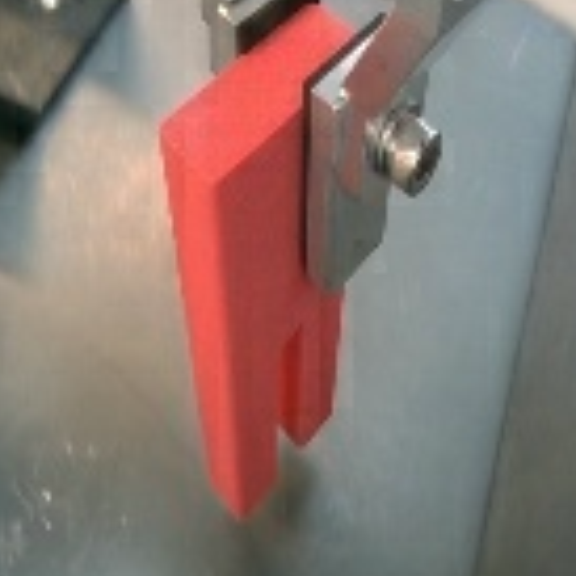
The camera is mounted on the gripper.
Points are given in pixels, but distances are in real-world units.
The point at (x=426, y=233) and the point at (x=468, y=422) sit about 6.4 cm from each other.
The point at (x=376, y=115) appears at a camera distance of 11.6 cm.
The nearer to the camera, of the point at (x=128, y=182) and the point at (x=468, y=422), is the point at (x=468, y=422).
Looking through the camera, the point at (x=426, y=233) is about 26.5 cm away.
The z-distance from the camera to the point at (x=195, y=359) is 15.6 cm.
